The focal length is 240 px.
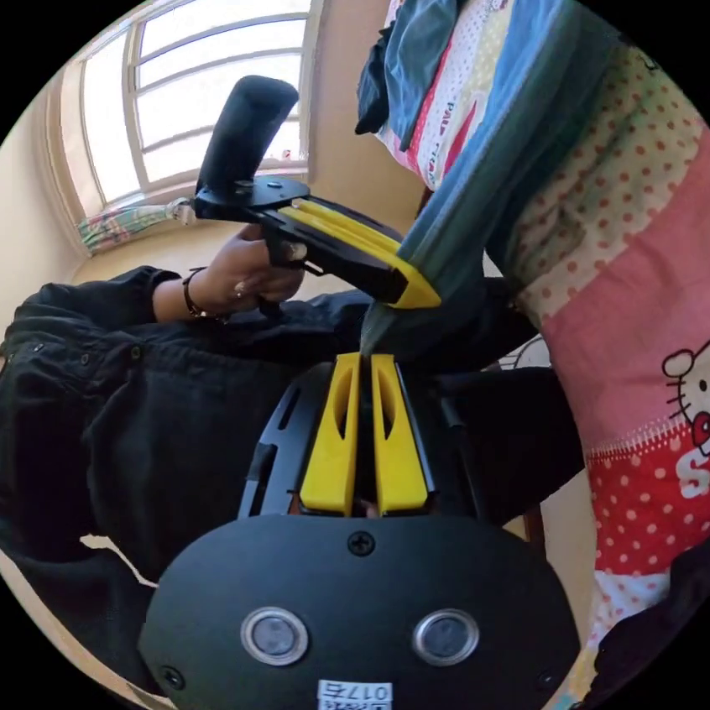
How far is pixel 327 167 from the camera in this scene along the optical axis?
4.827ft

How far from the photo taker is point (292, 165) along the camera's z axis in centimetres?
151.1

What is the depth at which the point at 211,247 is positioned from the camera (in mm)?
1541

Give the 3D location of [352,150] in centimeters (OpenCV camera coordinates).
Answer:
(-3.4, -149.0, 134.9)

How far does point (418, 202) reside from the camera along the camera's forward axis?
171.7 cm

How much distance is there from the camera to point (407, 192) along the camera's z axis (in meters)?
1.641

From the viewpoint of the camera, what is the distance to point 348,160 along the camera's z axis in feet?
4.668

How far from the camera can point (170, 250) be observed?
4.825 feet

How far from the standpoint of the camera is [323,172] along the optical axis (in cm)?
150.7

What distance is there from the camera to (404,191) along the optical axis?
1.638 meters
